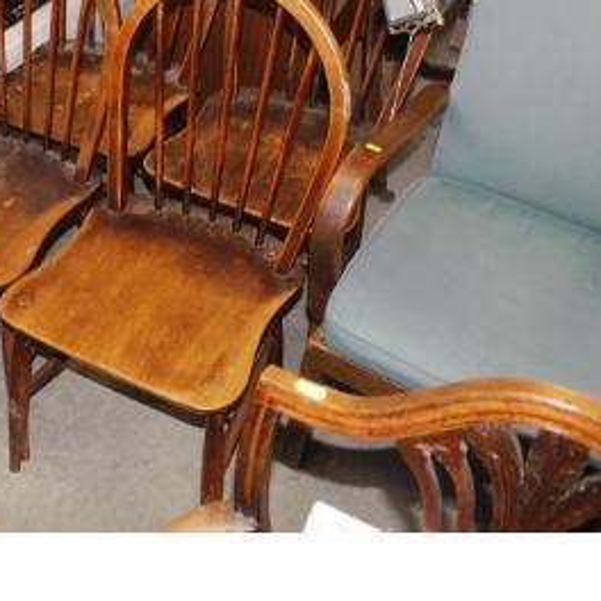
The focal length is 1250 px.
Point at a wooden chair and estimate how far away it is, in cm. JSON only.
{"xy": [174, 256], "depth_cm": 195.2}
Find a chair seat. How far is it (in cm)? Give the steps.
Position in the image: (155, 306)
Edge pixels: (7, 290), (272, 319)
Size in pixels = sqrt((272 - 7)**2 + (319 - 290)**2) = 267 px
Actual size ~ 39.8 cm
Depth = focal length * actual size / size in pixels = 1250 * 39.8 / 267 = 186.3 cm
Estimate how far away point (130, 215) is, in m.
2.038
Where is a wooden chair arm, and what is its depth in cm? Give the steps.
Position in the image: (358, 183)
Edge pixels: (310, 315), (431, 85)
Size in pixels = sqrt((431 - 310)**2 + (315 - 85)**2) = 260 px
Actual size ~ 37.0 cm
Depth = focal length * actual size / size in pixels = 1250 * 37.0 / 260 = 177.9 cm
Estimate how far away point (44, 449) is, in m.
2.149
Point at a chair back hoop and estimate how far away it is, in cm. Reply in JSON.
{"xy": [310, 73], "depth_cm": 189.0}
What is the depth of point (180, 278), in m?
1.912
